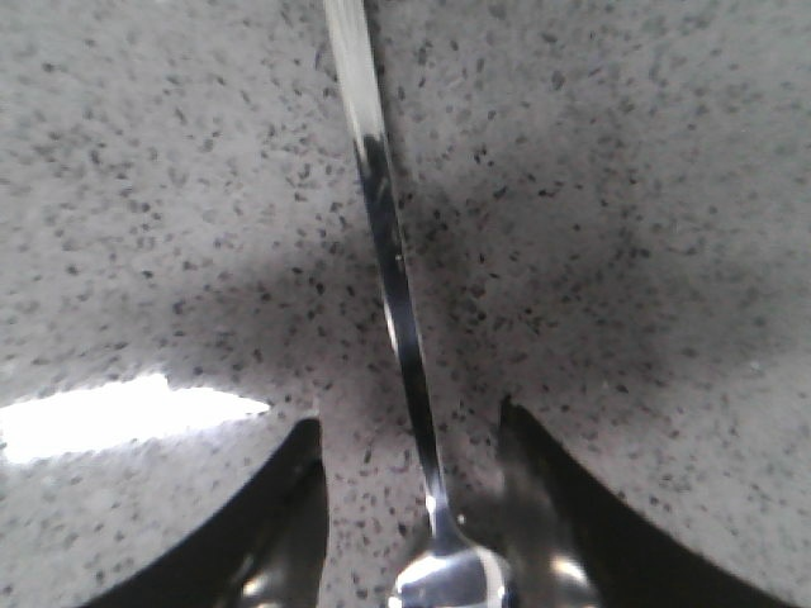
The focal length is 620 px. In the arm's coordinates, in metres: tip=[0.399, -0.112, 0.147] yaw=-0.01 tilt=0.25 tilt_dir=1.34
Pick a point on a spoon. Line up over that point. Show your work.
Spoon: at (393, 290)
Going straight down, the gripper lands at: (407, 405)
Gap right in the image: about -0.003 m
Gap up in the image: about 0.029 m
Image right, in the arm's axes = (cos(yaw), sin(yaw)) = (cos(-0.01), sin(-0.01)) = (1.000, -0.010)
Image up, in the arm's axes = (-sin(yaw), cos(yaw)) = (0.010, 1.000)
Move = gap right * image right + gap up * image up = -0.003 * (1.000, -0.010) + 0.029 * (0.010, 1.000) = (-0.003, 0.029) m
Goal = tip + move = (0.399, -0.112) + (-0.003, 0.029) = (0.396, -0.083) m
Length of the move = sqrt((-0.003)^2 + 0.029^2) = 0.029 m
Lined up before moving (within 0.02 m)? 0.029 >= 0.02, so no
